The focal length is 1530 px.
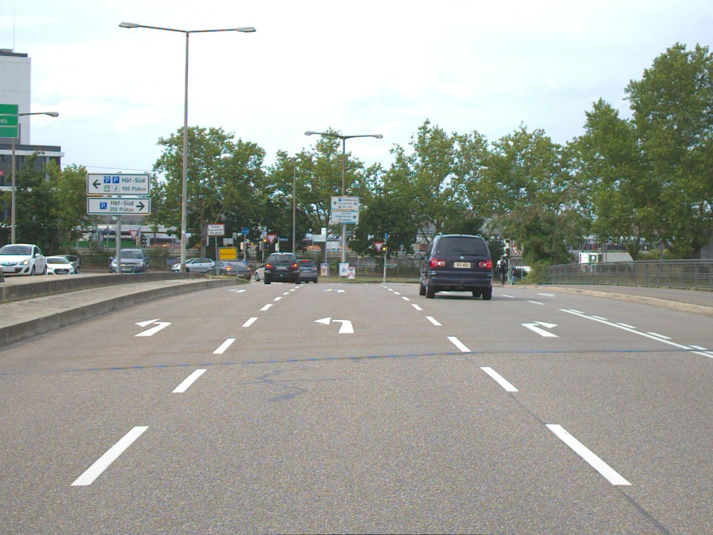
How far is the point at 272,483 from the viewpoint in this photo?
31.9ft

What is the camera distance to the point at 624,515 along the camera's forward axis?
28.1ft

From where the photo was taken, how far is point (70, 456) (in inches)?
430

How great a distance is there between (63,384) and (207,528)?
27.7 ft

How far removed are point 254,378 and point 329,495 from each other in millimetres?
7577

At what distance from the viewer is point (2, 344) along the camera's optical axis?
2092 cm

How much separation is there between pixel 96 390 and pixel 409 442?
4.94m

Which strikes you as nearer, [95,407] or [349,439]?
[349,439]

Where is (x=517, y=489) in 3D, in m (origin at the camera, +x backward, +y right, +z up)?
(-9.43, 0.99, -1.36)

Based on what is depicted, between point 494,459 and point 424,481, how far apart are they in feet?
3.24

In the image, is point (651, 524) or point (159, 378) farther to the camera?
point (159, 378)

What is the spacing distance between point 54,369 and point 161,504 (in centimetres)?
937

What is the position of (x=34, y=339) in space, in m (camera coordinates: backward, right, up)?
(-22.93, -4.83, -1.07)

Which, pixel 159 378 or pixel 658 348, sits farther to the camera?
pixel 658 348

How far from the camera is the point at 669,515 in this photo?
28.1 feet

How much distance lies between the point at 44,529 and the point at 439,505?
89.6 inches

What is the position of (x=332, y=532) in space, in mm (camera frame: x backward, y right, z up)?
(-8116, -126, -1396)

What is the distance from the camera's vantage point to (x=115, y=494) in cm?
926

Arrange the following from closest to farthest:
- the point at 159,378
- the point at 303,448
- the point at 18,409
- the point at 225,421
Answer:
1. the point at 303,448
2. the point at 225,421
3. the point at 18,409
4. the point at 159,378

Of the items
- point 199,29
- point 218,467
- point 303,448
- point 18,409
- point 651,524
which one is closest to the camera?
point 651,524

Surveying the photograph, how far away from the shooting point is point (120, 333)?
2448cm

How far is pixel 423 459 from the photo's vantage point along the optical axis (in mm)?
10667

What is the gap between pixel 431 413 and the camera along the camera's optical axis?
13578 mm
